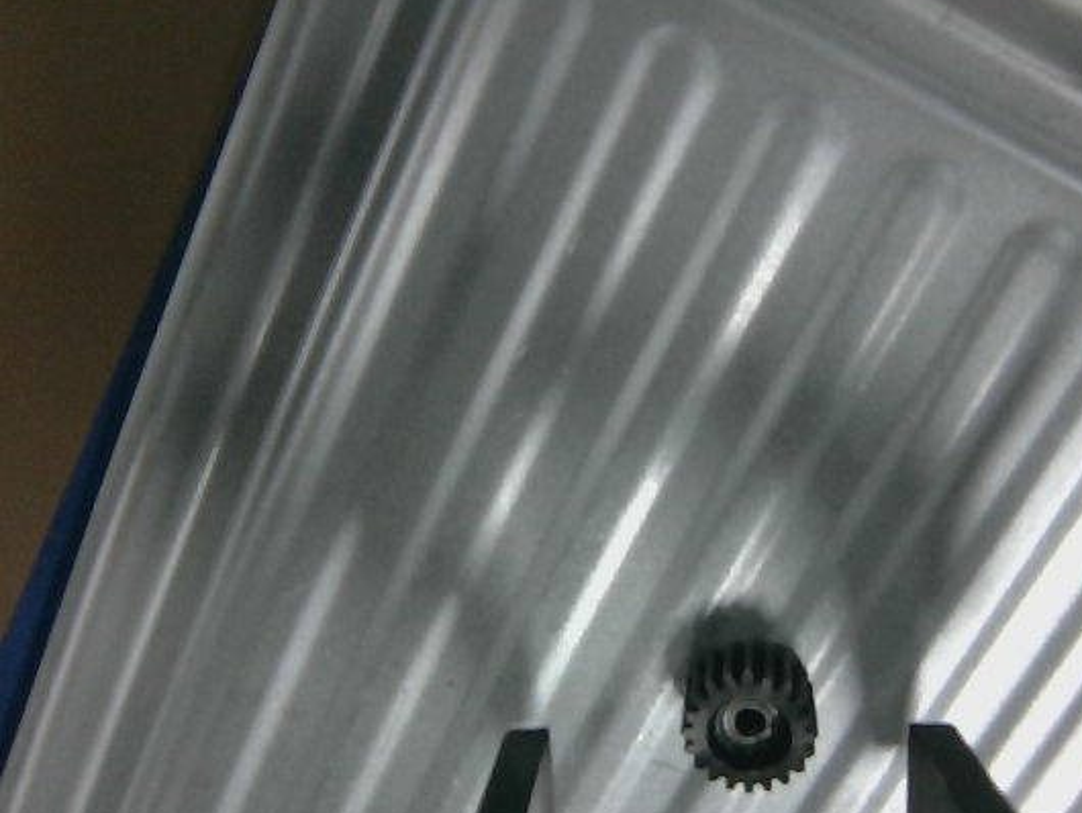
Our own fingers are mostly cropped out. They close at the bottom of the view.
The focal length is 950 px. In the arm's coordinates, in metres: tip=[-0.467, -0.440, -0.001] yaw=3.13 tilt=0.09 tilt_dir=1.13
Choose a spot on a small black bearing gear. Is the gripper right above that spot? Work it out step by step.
Small black bearing gear: pixel (750, 720)
Going straight down, the gripper lands at: (727, 775)
Offset right in the picture ≈ 0.004 m
Offset up in the picture ≈ 0.012 m
Picture right, in the arm's axes = (cos(yaw), sin(yaw)) = (cos(3.13), sin(3.13)) = (-1.000, 0.012)
Picture up, in the arm's axes = (-sin(yaw), cos(yaw)) = (-0.012, -1.000)
Move = offset right * picture right + offset up * picture up = 0.004 * (-1.000, 0.012) + 0.012 * (-0.012, -1.000) = (-0.004, -0.012) m
Goal = tip + move = (-0.467, -0.440) + (-0.004, -0.012) = (-0.471, -0.452) m
Distance to move = sqrt((-0.004)^2 + (-0.012)^2) = 0.013 m
Lined up (within 0.02 m)? 0.013 < 0.02, so yes
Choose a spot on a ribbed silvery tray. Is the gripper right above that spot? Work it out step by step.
Ribbed silvery tray: pixel (613, 311)
Going straight down, the gripper lands at: (727, 775)
Offset right in the picture ≈ -0.017 m
Offset up in the picture ≈ 0.078 m
Picture right, in the arm's axes = (cos(yaw), sin(yaw)) = (cos(3.13), sin(3.13)) = (-1.000, 0.012)
Picture up, in the arm's axes = (-sin(yaw), cos(yaw)) = (-0.012, -1.000)
Move = offset right * picture right + offset up * picture up = -0.017 * (-1.000, 0.012) + 0.078 * (-0.012, -1.000) = (0.016, -0.078) m
Goal = tip + move = (-0.467, -0.440) + (0.016, -0.078) = (-0.451, -0.518) m
Distance to move = sqrt(0.016^2 + (-0.078)^2) = 0.080 m
Lined up (within 0.02 m)? 0.080 >= 0.02, so no
